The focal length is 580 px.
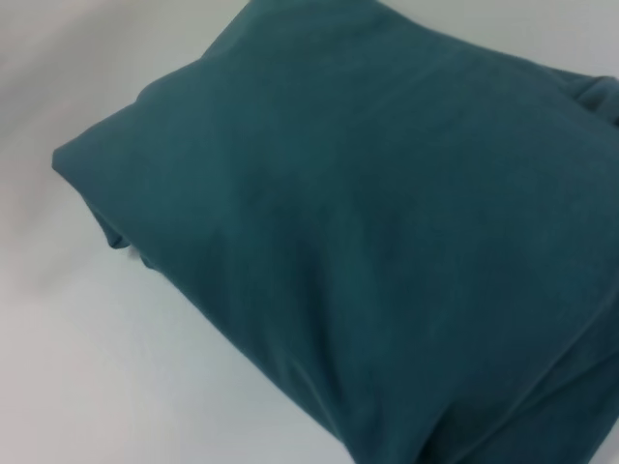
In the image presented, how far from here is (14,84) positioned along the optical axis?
1.320ft

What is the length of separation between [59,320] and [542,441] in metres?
0.23

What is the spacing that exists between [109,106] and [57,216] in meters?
0.08

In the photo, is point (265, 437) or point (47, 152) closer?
point (265, 437)

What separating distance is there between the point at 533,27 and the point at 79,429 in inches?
12.24

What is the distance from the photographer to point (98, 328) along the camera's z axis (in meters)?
0.29

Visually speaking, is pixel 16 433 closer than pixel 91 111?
Yes

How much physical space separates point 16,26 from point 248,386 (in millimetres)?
332

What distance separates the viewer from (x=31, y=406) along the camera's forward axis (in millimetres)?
282

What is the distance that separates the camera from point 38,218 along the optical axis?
0.34 metres

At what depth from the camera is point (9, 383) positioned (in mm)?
291

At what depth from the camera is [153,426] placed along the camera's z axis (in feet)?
0.87

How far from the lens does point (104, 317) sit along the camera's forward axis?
11.70 inches

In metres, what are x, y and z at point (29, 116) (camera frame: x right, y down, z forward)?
(-0.186, -0.076, 0.384)

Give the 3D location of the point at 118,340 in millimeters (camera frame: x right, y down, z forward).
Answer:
(-97, 53, 289)

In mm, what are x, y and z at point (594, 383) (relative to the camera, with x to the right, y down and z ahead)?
(105, 57, 224)

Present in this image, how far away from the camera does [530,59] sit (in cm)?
31.7

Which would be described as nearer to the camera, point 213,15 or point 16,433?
point 16,433

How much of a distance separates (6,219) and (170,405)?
0.17 m

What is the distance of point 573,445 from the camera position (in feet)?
0.72

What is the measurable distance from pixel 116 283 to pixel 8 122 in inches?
6.35
